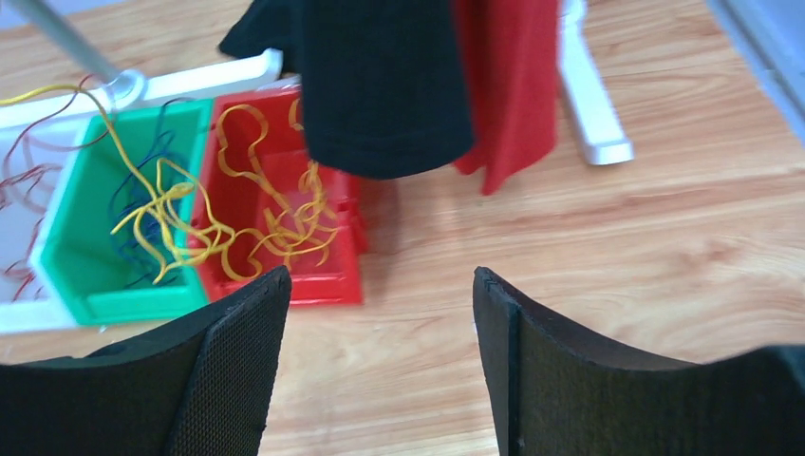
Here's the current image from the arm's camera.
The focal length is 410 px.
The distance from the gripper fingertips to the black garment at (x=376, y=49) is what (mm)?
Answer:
84 mm
